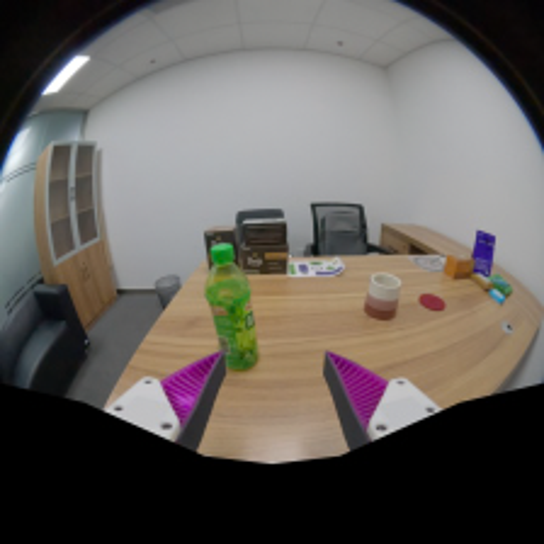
Input: How wide must the gripper open to fit around the green bottle in centimeters? Round it.
Output: 5
Input: Please identify which of the table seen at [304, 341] and the green bottle is nearest the camera.
Output: green bottle
Input: Work out how far the cup is from the camera's viewpoint. (Unit: centimeters) Round it.
Output: 39
